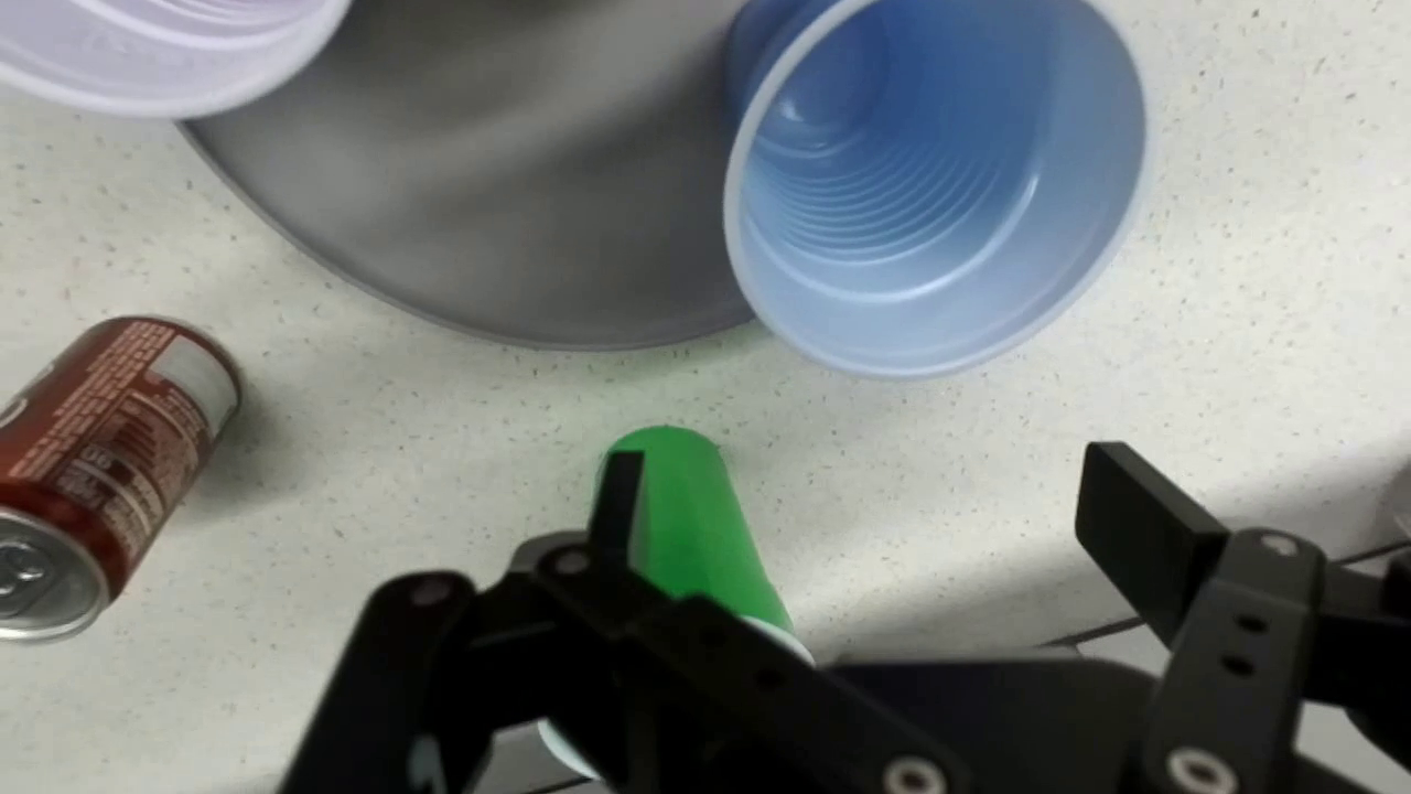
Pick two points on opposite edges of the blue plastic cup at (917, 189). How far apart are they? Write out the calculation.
Actual size ≈ 9.0 cm
Endpoints: (725, 189), (1138, 189)
Size in pixels = 1138 − 725 = 413 px
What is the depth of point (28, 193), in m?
0.265
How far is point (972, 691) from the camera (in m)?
0.088
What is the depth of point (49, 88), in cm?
14.0
